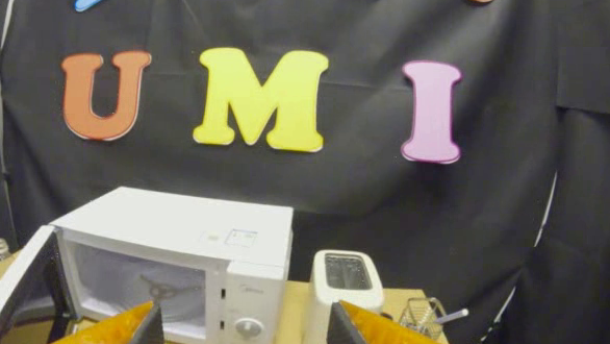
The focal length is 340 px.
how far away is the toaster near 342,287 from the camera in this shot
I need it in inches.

approx. 22.7 inches

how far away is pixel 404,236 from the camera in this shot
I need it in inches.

approx. 36.6 inches

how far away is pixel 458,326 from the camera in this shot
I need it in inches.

approx. 38.8 inches

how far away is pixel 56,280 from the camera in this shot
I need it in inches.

approx. 16.7 inches

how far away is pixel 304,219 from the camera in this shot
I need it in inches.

approx. 36.7 inches

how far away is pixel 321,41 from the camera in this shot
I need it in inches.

approx. 33.6 inches

